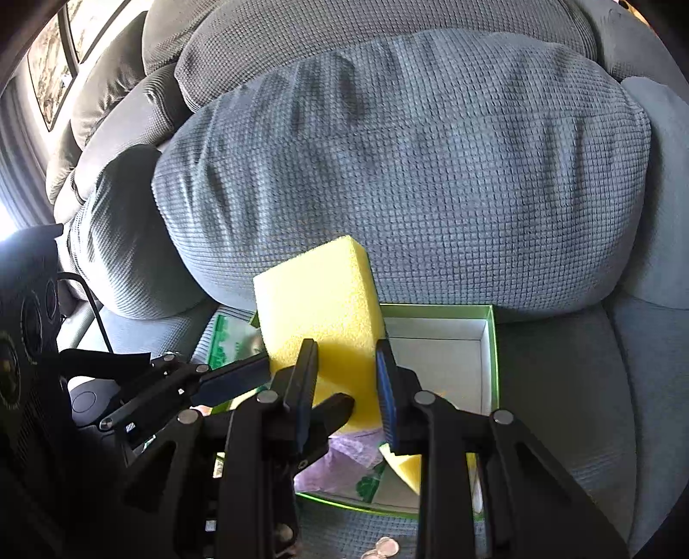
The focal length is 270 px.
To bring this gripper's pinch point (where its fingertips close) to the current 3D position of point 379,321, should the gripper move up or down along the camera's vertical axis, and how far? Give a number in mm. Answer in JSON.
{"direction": "up", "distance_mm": 19}

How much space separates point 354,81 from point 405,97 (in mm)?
55

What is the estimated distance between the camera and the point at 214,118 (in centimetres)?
24.6

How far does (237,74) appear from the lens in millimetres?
286

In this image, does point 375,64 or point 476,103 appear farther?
point 375,64

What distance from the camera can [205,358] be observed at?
366mm

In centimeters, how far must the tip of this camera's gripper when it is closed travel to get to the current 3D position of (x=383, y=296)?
14.5

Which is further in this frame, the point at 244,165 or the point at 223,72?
the point at 223,72

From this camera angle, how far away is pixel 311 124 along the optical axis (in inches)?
8.41

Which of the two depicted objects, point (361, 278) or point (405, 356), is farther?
point (405, 356)

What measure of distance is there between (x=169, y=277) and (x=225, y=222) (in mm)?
236

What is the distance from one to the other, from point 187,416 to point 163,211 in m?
0.337

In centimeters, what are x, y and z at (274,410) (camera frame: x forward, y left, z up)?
(7.2, 2.2, -3.9)

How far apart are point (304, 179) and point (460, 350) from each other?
0.251 meters

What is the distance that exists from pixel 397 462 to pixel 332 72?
34.7 cm

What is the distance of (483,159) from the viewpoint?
180 millimetres

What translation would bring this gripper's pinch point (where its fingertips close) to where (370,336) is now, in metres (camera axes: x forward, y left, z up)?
(-0.016, -0.009, 0.013)

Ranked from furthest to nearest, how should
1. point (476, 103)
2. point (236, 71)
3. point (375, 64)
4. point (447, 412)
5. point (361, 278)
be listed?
point (236, 71), point (375, 64), point (476, 103), point (361, 278), point (447, 412)

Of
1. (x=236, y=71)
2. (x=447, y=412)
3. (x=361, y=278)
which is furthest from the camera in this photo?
(x=236, y=71)

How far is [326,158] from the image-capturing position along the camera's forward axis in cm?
22.3

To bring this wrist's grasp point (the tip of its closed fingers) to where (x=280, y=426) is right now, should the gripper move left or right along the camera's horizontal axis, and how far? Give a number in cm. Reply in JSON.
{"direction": "left", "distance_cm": 2.1}

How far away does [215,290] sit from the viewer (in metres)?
0.357

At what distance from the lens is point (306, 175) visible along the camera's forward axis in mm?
231

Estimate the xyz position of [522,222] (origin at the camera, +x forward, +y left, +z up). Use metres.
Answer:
(0.187, -0.150, 0.052)

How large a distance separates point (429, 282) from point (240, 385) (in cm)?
18.8

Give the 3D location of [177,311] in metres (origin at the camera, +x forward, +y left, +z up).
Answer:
(0.445, 0.334, -0.059)

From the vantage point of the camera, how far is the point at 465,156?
0.612ft
